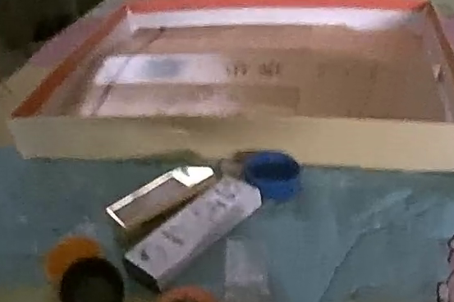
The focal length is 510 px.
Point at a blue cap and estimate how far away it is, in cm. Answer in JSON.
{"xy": [272, 173], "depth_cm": 27.7}
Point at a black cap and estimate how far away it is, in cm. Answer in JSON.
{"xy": [92, 287], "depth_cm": 21.4}
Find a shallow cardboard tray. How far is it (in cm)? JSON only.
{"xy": [246, 138], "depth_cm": 29.0}
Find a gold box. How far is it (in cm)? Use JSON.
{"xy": [160, 203], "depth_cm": 25.7}
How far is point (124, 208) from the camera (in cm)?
25.6
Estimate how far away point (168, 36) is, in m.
0.459
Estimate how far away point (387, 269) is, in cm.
23.5
